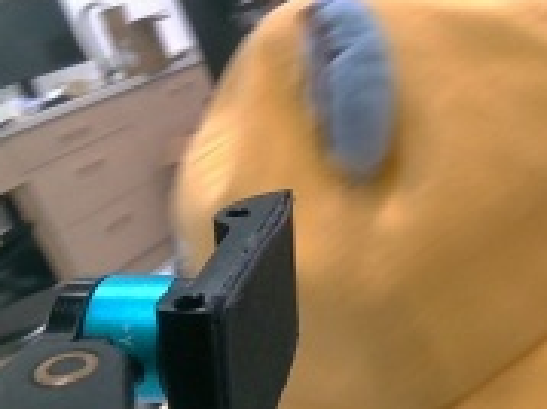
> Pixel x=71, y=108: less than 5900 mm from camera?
yes
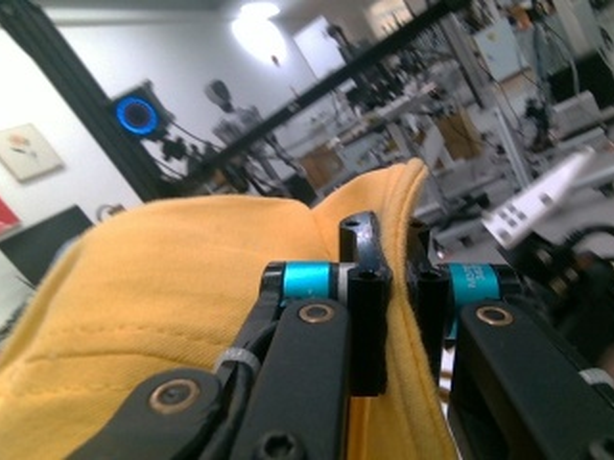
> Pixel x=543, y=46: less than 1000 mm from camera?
no
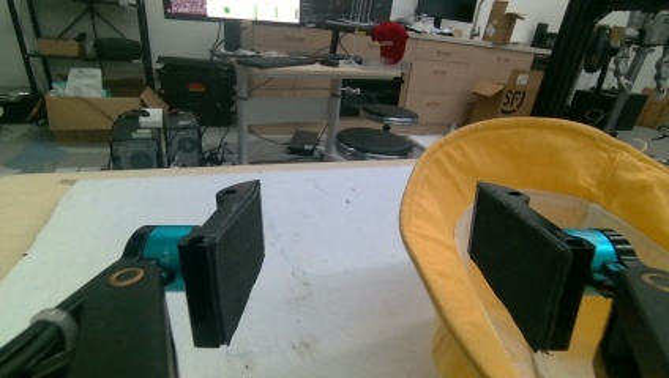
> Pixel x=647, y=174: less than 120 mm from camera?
no
